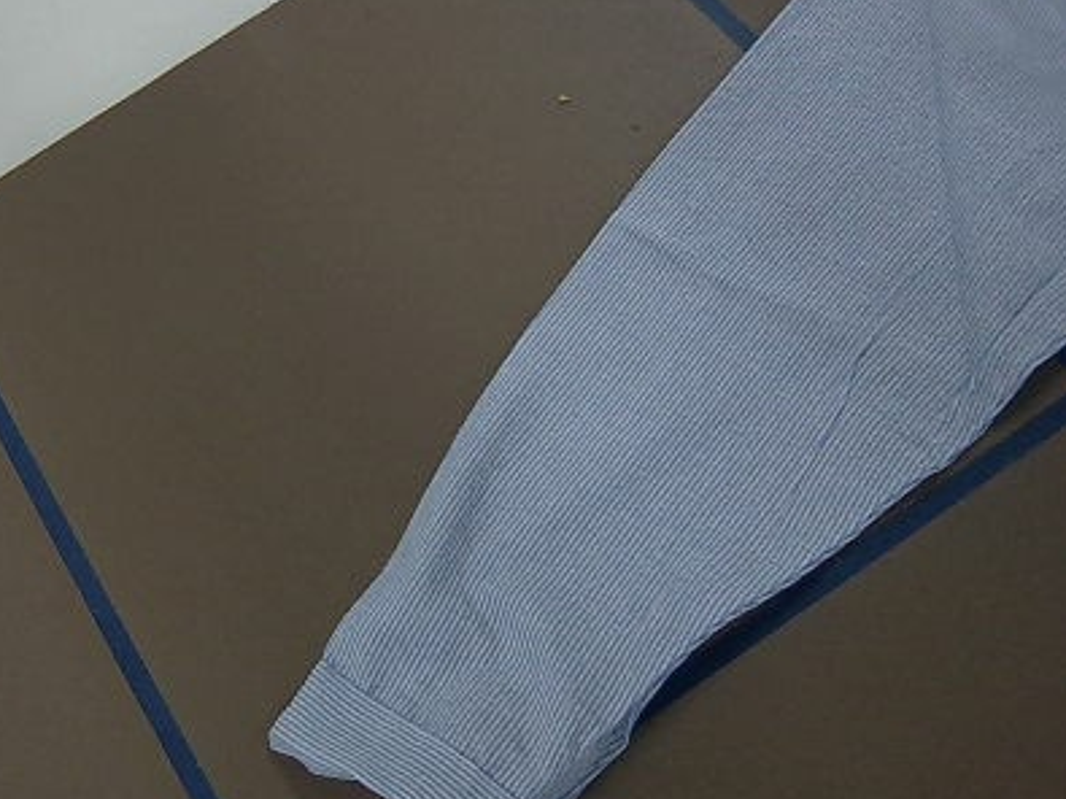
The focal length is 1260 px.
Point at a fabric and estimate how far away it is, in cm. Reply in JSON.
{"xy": [972, 139], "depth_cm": 56.9}
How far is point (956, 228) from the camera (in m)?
0.55
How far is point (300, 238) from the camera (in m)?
0.61
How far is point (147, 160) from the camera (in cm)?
64.5
